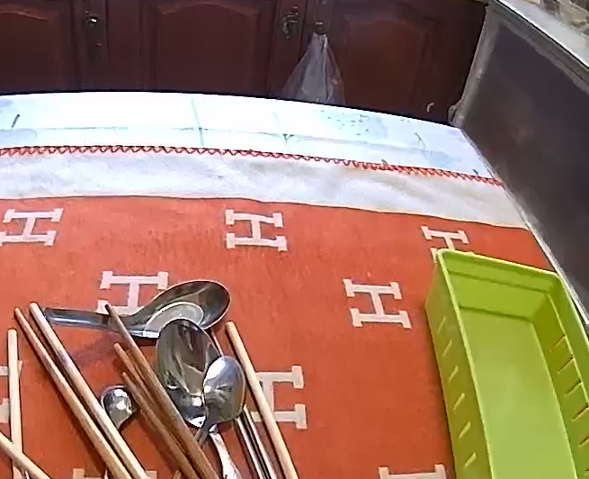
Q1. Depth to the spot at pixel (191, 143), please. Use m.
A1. About 0.513 m.

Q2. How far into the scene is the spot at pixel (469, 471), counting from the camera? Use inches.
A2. Depth: 11.4 in.

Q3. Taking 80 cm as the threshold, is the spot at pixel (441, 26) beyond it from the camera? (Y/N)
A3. Y

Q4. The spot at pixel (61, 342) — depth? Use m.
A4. The camera is 0.309 m from the spot at pixel (61, 342).

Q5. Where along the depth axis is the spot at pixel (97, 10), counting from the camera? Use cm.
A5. It's 88.5 cm away.

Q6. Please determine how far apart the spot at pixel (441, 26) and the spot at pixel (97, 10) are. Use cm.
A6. 67.4 cm

